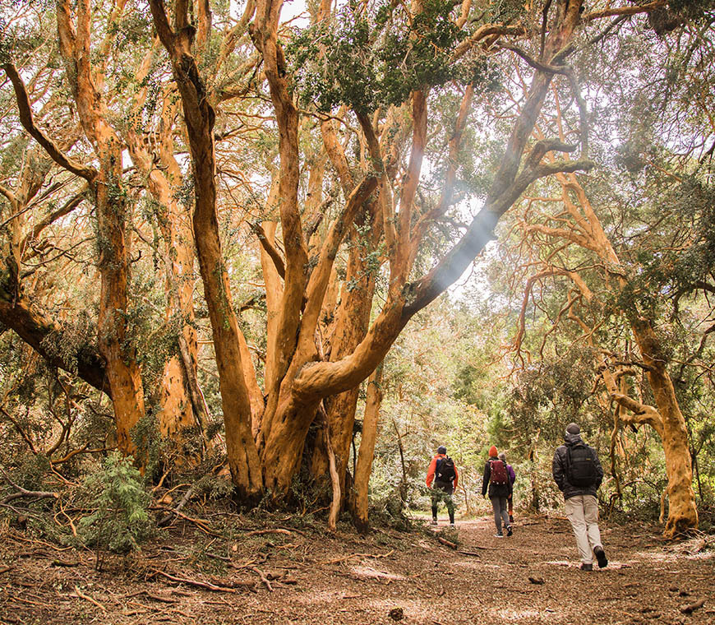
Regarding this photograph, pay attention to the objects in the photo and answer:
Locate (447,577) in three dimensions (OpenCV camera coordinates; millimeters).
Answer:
(1048, 3087, 5820)

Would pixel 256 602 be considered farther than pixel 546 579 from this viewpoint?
No

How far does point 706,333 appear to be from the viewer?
7.95m

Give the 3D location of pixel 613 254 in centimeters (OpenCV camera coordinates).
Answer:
(518, -117, 1012)

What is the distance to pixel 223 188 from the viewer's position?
366 inches

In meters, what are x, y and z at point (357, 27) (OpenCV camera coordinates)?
(0.00, -2.94, 5.15)

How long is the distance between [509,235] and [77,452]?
33.0ft

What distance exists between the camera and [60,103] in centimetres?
817

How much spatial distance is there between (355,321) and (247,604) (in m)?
5.03

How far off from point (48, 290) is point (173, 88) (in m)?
4.32

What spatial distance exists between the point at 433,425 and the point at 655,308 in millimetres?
8669

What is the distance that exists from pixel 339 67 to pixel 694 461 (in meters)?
10.3

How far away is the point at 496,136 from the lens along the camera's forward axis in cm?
1043

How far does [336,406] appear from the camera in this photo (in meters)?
8.33

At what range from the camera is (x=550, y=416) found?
38.3 ft

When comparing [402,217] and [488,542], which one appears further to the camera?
[488,542]

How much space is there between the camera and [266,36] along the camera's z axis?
5.95 meters

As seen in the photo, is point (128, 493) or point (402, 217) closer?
point (128, 493)

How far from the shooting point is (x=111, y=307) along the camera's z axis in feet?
23.1

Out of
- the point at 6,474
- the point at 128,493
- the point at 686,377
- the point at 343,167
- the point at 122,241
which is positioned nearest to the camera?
the point at 128,493

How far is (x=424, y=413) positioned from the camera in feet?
47.8

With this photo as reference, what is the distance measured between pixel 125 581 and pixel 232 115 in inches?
329

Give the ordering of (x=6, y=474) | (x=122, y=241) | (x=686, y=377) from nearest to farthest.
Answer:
(x=6, y=474), (x=122, y=241), (x=686, y=377)
